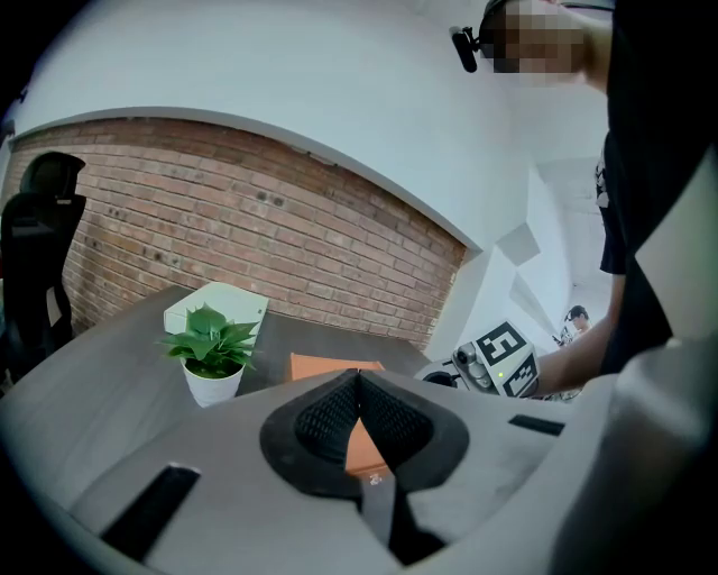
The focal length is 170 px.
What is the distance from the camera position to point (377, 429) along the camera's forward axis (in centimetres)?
7.9

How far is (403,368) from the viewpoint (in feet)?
2.09

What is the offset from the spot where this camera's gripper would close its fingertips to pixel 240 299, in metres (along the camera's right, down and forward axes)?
(-0.434, -0.013, 0.432)

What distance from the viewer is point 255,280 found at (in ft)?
2.10

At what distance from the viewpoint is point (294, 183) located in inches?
23.63

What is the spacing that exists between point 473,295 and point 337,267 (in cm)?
80.2

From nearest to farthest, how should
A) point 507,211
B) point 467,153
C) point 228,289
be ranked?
point 228,289, point 467,153, point 507,211

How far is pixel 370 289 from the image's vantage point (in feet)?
2.75

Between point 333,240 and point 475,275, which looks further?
point 475,275

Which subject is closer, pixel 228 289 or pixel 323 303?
pixel 228 289

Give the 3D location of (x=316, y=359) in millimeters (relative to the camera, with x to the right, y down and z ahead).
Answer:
(-101, 174, 386)

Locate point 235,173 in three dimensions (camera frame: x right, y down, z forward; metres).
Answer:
(-0.488, -0.454, 0.507)

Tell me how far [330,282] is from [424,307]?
1.981 ft

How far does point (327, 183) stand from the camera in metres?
0.64

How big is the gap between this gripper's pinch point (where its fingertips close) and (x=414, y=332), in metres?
1.00

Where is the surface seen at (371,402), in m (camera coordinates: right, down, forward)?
(0.008, 0.065, 0.086)

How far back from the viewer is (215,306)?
0.42 meters

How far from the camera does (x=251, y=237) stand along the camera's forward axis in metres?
0.60

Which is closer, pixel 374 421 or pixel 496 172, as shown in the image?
pixel 374 421

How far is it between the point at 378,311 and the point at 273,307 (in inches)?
20.36

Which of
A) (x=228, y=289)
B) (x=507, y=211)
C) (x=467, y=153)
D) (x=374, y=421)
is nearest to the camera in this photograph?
(x=374, y=421)

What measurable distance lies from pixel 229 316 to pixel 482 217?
50.04 inches

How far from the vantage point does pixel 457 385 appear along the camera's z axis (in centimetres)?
19.1

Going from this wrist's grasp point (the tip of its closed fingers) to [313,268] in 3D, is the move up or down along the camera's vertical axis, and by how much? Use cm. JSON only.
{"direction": "up", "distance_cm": 13.6}

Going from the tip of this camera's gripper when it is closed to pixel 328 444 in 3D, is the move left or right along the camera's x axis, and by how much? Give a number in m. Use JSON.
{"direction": "left", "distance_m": 0.023}

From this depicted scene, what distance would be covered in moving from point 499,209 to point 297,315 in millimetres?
1298

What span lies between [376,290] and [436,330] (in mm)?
558
